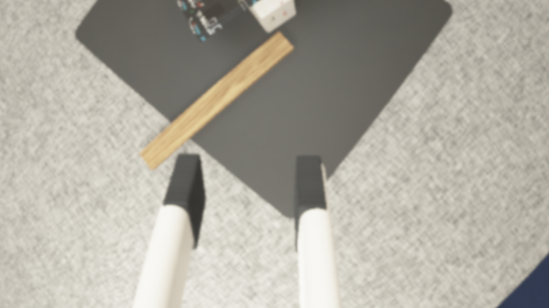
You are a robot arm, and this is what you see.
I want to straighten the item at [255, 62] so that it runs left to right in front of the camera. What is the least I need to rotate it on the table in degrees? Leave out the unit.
40
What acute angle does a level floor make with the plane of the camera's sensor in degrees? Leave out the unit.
6
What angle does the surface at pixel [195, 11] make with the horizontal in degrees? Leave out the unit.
36
